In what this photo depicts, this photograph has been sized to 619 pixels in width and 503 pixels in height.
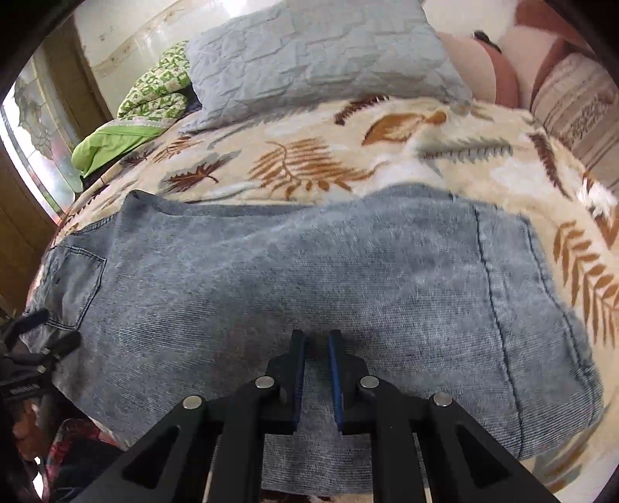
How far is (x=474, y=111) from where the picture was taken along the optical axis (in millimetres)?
319

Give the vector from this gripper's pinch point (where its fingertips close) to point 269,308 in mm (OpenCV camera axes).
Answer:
(-25, -16, 2)

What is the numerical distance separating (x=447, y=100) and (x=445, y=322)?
0.504m

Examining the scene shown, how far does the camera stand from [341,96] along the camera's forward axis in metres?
0.375

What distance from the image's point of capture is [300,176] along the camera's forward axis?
24.4 cm

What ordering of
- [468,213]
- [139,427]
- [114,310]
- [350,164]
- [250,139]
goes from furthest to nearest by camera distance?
[250,139] → [350,164] → [114,310] → [468,213] → [139,427]

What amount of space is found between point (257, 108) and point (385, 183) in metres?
0.392

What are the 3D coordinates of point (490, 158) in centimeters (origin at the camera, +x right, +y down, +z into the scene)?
(23.5, -15.2, 22.2)

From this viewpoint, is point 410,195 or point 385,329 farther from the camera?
point 410,195

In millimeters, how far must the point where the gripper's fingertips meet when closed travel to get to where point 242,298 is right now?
48

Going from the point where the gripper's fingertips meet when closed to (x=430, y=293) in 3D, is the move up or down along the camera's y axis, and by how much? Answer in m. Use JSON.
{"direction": "up", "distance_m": 0.025}

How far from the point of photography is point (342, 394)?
73 mm

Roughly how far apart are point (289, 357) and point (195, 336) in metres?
0.066

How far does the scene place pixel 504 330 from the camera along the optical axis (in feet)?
0.320

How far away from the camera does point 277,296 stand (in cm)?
13.3

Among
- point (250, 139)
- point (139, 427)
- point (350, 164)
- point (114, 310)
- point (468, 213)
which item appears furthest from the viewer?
point (250, 139)

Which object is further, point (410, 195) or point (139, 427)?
point (410, 195)

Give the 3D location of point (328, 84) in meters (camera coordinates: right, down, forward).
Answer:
(0.030, -0.365, 0.354)

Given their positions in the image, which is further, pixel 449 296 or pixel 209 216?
pixel 209 216

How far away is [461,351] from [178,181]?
39.5 cm

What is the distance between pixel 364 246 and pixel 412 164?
0.099m

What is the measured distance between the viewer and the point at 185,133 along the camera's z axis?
1.471 ft

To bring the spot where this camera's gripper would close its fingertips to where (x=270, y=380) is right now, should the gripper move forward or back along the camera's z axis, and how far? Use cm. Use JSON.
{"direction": "back", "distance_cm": 5.1}

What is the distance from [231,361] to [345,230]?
0.331 ft

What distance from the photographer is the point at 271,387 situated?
74 mm

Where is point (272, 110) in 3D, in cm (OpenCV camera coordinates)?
(-8.4, -33.6, 40.2)

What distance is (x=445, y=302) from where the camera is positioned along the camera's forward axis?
4.66 inches
